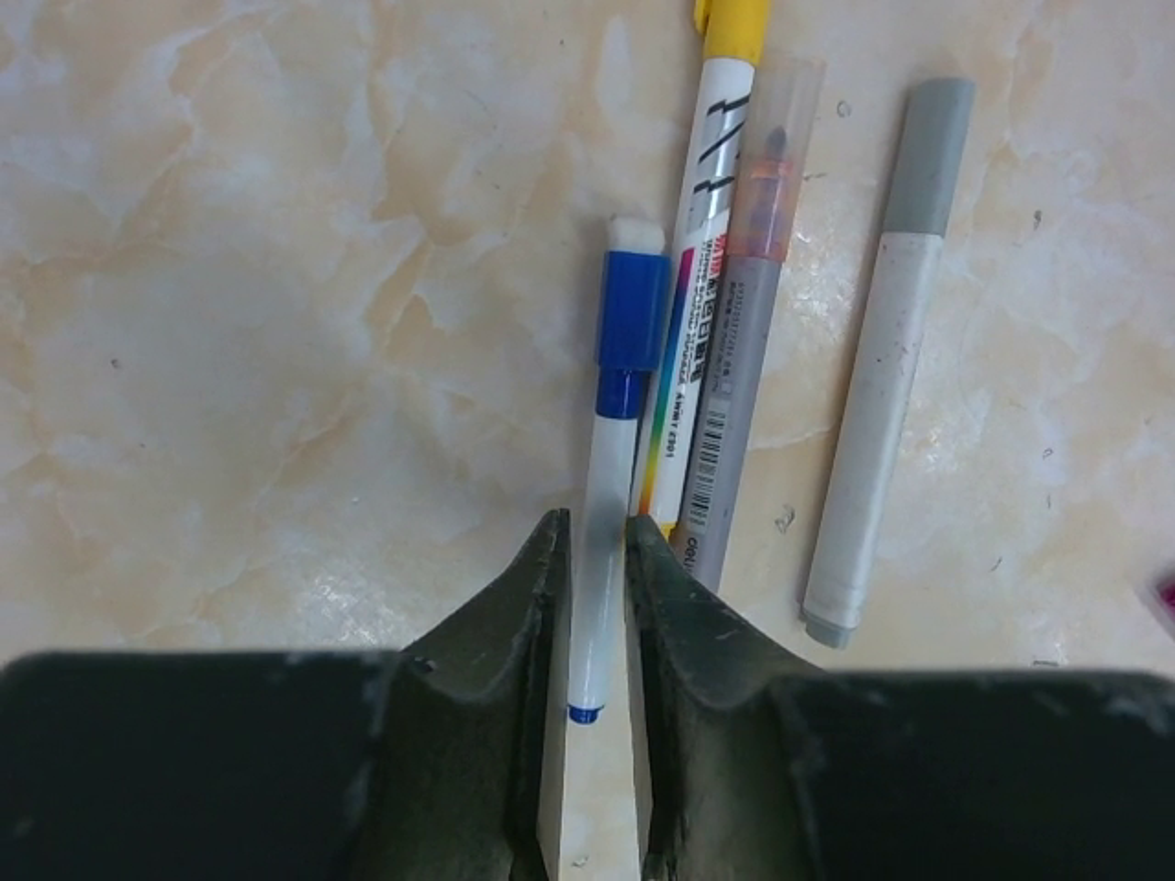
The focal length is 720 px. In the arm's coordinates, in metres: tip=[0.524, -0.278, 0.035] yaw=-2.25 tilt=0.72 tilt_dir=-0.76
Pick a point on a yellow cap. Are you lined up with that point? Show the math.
Yellow cap: at (731, 41)
Going straight down, the gripper lands at: (600, 528)
Offset right in the picture ≈ 0.026 m
Offset up in the picture ≈ 0.095 m
Picture right, in the arm's axes = (cos(yaw), sin(yaw)) = (cos(-2.25), sin(-2.25)) = (-0.628, -0.778)
Picture up, in the arm's axes = (-sin(yaw), cos(yaw)) = (0.778, -0.628)
Move = offset right · picture right + offset up · picture up = 0.026 · (-0.628, -0.778) + 0.095 · (0.778, -0.628) = (0.058, -0.080) m
New position = tip + move = (0.524, -0.278) + (0.058, -0.080) = (0.582, -0.358) m
Length of the move = √(0.058² + (-0.080)²) = 0.099 m
Lined up (within 0.02 m)? 0.099 ≥ 0.02, so no
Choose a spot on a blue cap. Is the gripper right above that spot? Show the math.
Blue cap: at (630, 334)
Going straight down, the gripper lands at: (600, 528)
Offset right in the picture ≈ 0.006 m
Offset up in the picture ≈ 0.041 m
Picture right, in the arm's axes = (cos(yaw), sin(yaw)) = (cos(-2.25), sin(-2.25)) = (-0.628, -0.778)
Picture up, in the arm's axes = (-sin(yaw), cos(yaw)) = (0.778, -0.628)
Move = offset right · picture right + offset up · picture up = 0.006 · (-0.628, -0.778) + 0.041 · (0.778, -0.628) = (0.028, -0.030) m
New position = tip + move = (0.524, -0.278) + (0.028, -0.030) = (0.552, -0.308) m
Length of the move = √(0.028² + (-0.030)²) = 0.041 m
Lined up (within 0.02 m)? 0.041 ≥ 0.02, so no
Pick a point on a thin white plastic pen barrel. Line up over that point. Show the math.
Thin white plastic pen barrel: at (937, 118)
Going straight down, the gripper lands at: (600, 528)
Offset right in the picture ≈ 0.068 m
Offset up in the picture ≈ 0.083 m
Picture right, in the arm's axes = (cos(yaw), sin(yaw)) = (cos(-2.25), sin(-2.25)) = (-0.628, -0.778)
Picture up, in the arm's axes = (-sin(yaw), cos(yaw)) = (0.778, -0.628)
Move = offset right · picture right + offset up · picture up = 0.068 · (-0.628, -0.778) + 0.083 · (0.778, -0.628) = (0.022, -0.105) m
New position = tip + move = (0.524, -0.278) + (0.022, -0.105) = (0.546, -0.383) m
Length of the move = √(0.022² + (-0.105)²) = 0.107 m
Lined up to begin with (within 0.02 m)? 0.107 ≥ 0.02, so no
